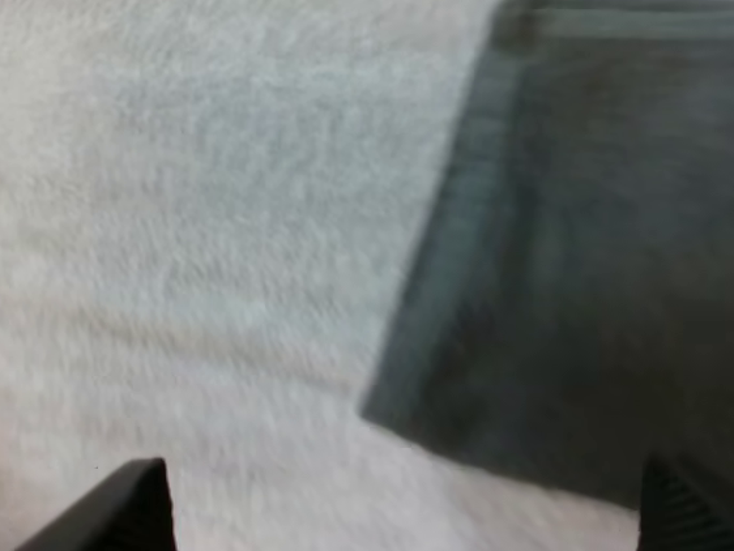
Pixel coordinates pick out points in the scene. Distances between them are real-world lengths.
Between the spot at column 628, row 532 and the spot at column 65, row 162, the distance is 12 in.
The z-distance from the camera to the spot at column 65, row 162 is 16 in.
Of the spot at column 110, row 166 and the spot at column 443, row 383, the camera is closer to the spot at column 443, row 383.
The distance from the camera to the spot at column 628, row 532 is 10 in.
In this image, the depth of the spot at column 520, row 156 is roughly 11 in.
